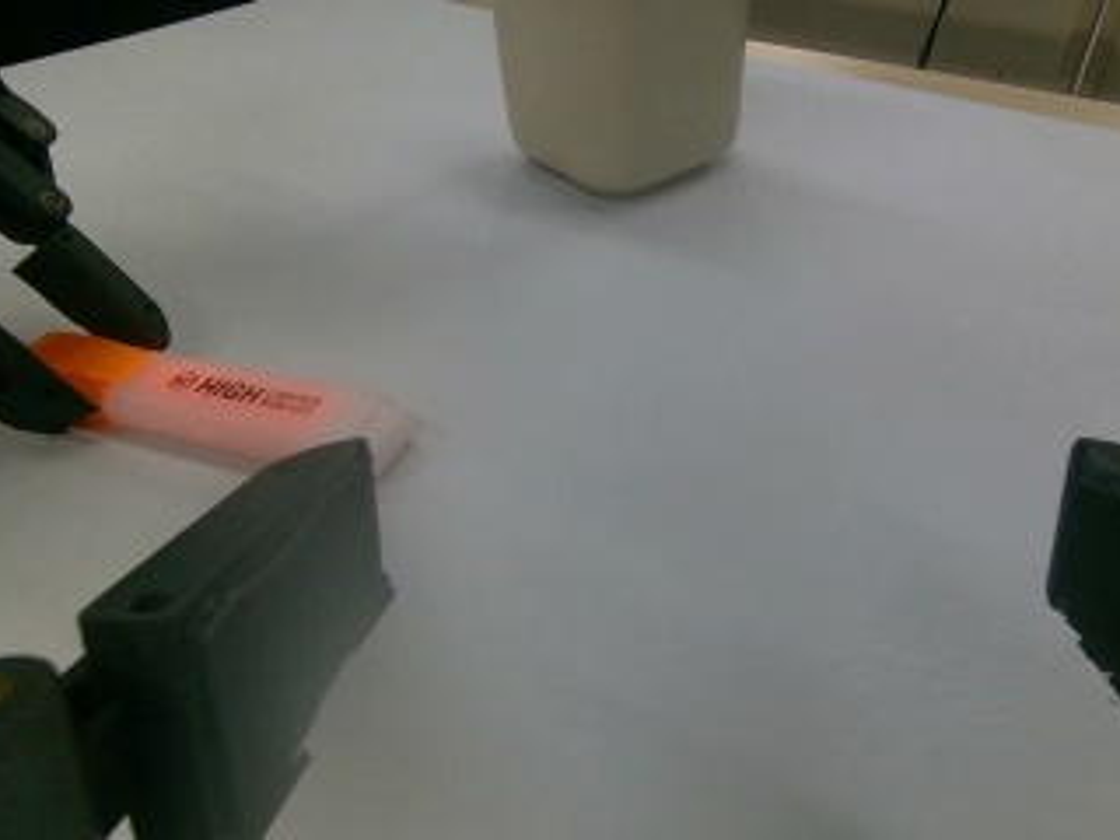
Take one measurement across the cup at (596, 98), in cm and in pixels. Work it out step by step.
Physical size ~ 9.6 cm
Endpoints: (505, 98), (740, 98)
Size in pixels = 740 - 505 = 235 px
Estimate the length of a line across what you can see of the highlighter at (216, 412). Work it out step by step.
Physical size ~ 2.6 cm
Endpoints: (207, 457), (226, 364)
Size in pixels = sqrt((226 - 207)**2 + (457 - 364)**2) = 95 px
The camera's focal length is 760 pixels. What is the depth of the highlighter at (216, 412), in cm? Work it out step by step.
Distance from the camera = focal length * physical size / size in pixels = 760 * 2.6 / 95 = 20.8 cm
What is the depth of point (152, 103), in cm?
40.1
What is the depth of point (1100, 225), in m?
0.290
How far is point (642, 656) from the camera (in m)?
0.161
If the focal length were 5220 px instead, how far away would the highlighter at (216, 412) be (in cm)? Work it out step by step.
Distance from the camera = focal length * physical size / size in pixels = 5220 * 2.6 / 95 = 142.9 cm
